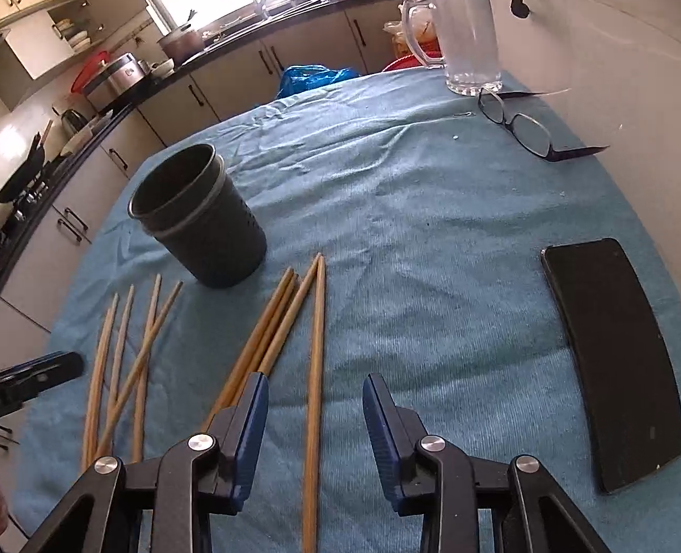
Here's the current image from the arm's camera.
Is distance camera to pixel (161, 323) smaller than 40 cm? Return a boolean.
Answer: true
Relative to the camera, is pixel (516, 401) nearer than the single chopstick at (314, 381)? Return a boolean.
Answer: true
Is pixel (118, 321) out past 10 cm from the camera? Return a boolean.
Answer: true
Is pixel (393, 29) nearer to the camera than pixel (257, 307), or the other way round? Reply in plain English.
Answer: For pixel (257, 307) versus pixel (393, 29), closer to the camera is pixel (257, 307).
